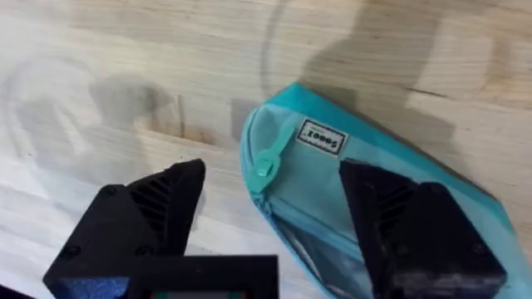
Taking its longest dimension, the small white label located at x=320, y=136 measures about 3.1 centimetres.
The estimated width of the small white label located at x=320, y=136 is 1.7 centimetres.
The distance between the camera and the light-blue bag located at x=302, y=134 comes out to 21.1 centimetres.
